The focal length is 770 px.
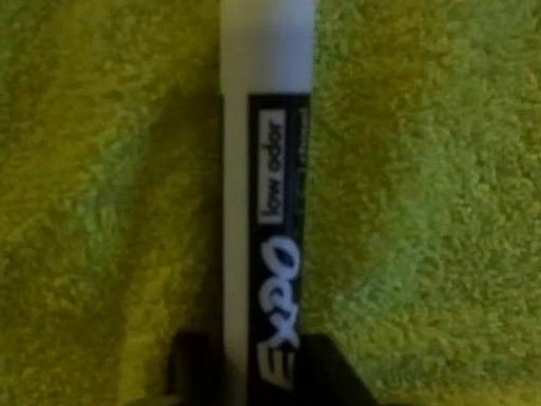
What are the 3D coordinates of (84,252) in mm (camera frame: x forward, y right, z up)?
(167, -41, -11)

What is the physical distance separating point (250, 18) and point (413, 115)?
1.74 inches

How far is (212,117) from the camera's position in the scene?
0.550 ft

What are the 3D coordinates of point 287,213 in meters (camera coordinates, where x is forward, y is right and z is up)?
(0.155, 0.003, -0.002)

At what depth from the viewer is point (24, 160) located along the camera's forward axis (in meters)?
0.163

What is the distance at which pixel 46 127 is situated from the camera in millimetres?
162

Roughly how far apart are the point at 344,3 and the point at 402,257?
5.5 cm

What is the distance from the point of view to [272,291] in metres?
0.155

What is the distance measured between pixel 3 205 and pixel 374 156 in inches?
3.18

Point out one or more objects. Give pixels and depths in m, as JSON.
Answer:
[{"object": "marker", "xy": [264, 169], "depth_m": 0.153}]

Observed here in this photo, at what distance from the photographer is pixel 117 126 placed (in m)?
0.164

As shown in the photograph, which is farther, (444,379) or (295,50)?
(444,379)

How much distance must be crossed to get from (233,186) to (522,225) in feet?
0.222

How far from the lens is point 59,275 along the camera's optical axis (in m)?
0.167

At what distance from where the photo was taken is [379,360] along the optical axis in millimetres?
179

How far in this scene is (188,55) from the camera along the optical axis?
0.165m
